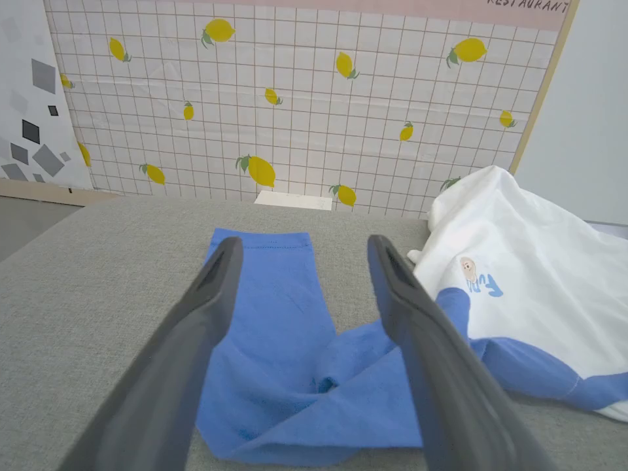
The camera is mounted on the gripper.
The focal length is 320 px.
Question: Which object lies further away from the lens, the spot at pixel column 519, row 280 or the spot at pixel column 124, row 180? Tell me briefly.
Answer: The farther one is the spot at pixel column 124, row 180.

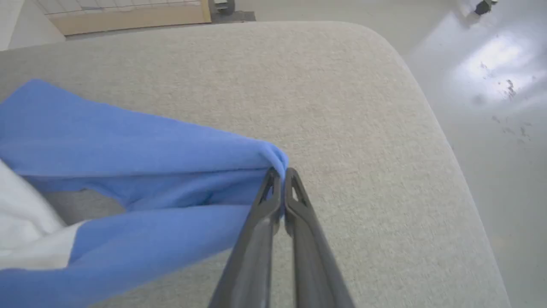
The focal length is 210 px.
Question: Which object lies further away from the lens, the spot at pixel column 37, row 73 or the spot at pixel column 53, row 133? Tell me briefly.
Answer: The farther one is the spot at pixel column 37, row 73.

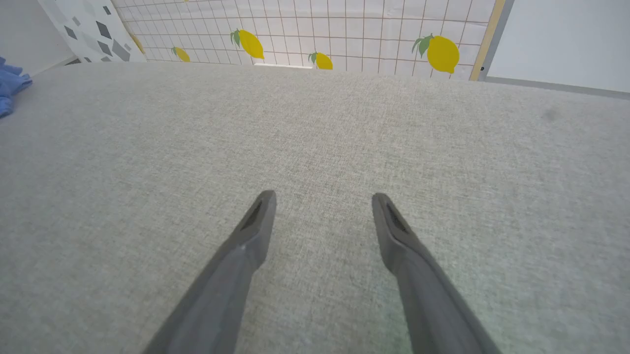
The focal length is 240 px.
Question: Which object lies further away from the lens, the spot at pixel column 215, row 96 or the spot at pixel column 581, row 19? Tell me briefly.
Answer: The farther one is the spot at pixel column 581, row 19.

